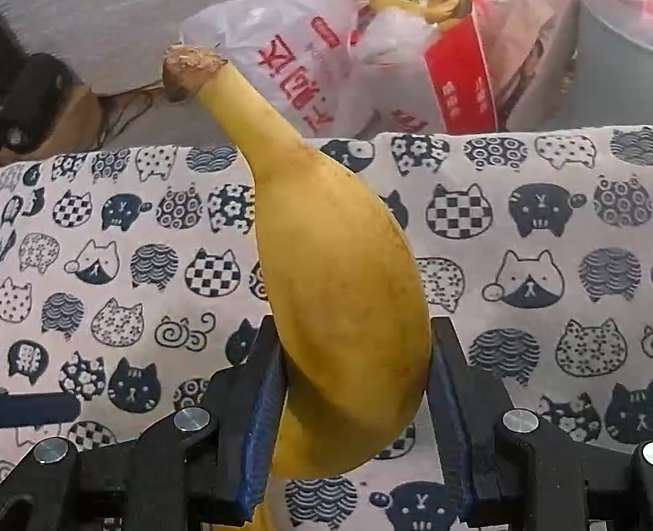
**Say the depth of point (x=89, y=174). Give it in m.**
Roughly 0.37m from the viewpoint.

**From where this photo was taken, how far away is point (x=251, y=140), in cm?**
Point (x=251, y=140) sits about 10cm away.

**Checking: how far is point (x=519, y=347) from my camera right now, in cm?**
25cm, roughly.

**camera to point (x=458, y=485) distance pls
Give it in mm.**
Point (x=458, y=485) sits about 74mm away.

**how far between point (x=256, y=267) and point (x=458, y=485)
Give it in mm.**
~252mm

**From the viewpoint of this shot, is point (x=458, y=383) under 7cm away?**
No

